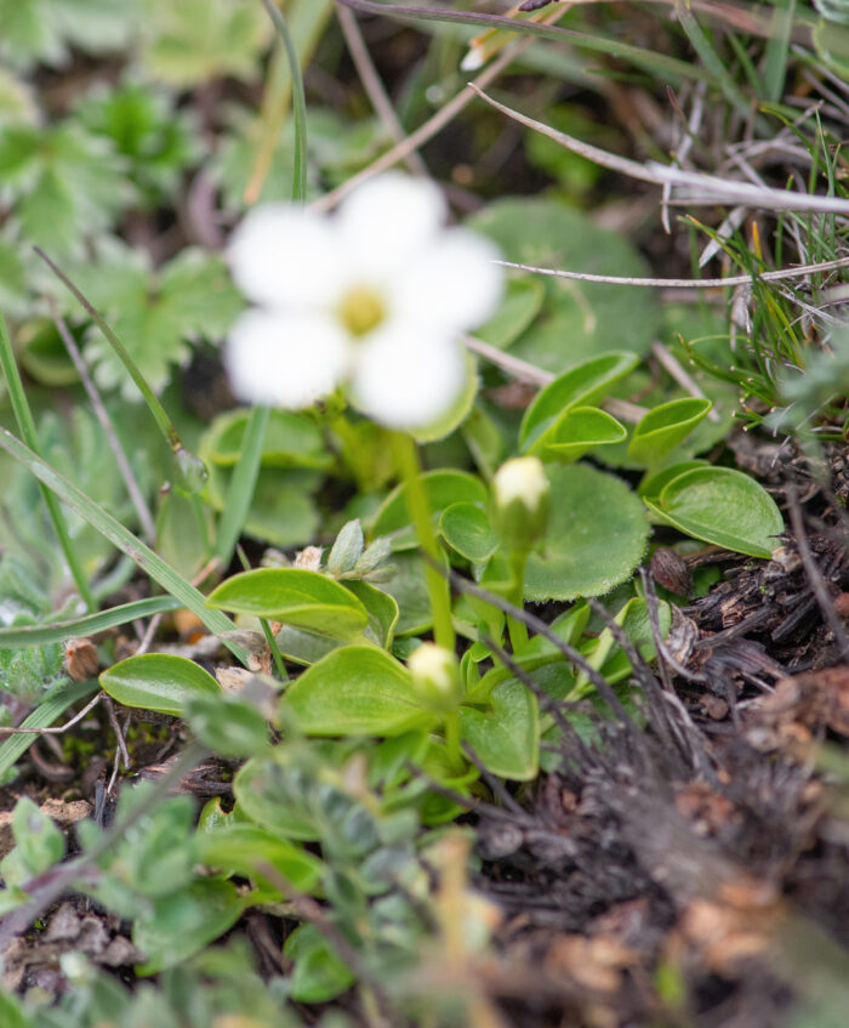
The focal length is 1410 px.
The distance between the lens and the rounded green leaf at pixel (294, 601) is 14.3 centimetres.
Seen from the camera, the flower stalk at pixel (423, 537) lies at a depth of 13.0 centimetres.
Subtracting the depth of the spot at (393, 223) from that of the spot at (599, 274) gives 7.3 centimetres.
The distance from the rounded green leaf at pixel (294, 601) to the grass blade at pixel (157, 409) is 2.9 centimetres.
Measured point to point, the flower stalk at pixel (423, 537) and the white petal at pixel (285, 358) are 2.4 centimetres apart.
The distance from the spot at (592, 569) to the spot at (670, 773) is 2.8 centimetres.
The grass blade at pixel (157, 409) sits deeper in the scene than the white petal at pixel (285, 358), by 4.1 centimetres.
